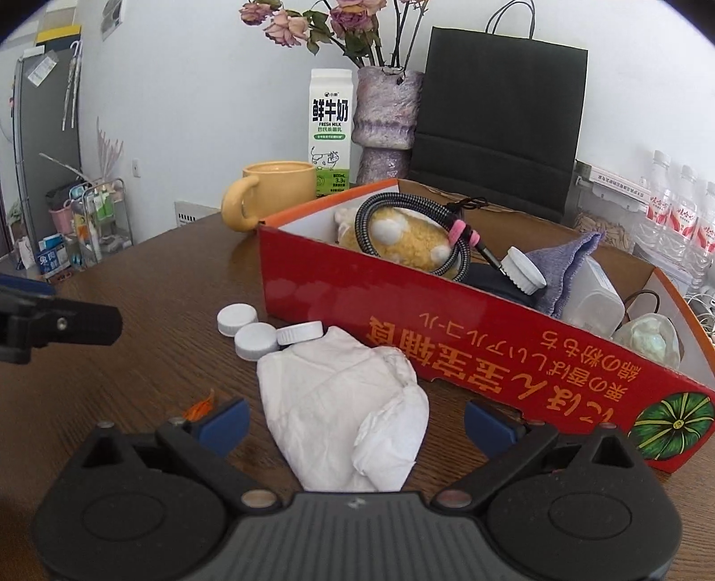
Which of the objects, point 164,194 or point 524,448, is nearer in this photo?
point 524,448

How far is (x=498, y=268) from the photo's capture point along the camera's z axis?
0.771 ft

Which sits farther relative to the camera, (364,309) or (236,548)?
(364,309)

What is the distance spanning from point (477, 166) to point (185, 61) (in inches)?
40.94

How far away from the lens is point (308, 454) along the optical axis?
0.458ft

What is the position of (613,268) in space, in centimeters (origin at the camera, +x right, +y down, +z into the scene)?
(27.6, -5.9, 27.8)

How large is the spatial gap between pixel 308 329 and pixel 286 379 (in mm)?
39

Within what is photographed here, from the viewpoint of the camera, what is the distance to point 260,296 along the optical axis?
0.265 m

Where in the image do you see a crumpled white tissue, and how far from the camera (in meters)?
(348,402), 0.155 meters

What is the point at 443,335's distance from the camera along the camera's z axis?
0.172m

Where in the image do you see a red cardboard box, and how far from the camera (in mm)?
[402,304], 174 mm

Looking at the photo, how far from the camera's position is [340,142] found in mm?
493

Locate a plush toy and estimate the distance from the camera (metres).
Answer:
(411,237), 0.242 metres

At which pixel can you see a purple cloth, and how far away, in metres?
(567, 263), 0.203 metres

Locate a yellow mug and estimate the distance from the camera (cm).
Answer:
(273, 188), 35.1 cm

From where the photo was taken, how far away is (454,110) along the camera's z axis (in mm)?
417

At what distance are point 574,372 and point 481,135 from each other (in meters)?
0.418

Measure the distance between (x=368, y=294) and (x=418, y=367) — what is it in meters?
0.053

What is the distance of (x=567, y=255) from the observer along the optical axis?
0.691 feet

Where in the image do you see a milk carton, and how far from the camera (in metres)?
[330,134], 0.484 metres

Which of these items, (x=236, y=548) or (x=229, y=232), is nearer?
(x=236, y=548)

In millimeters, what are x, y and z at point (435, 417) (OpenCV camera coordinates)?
(42, 52, 174)

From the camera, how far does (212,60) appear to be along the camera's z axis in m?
0.696
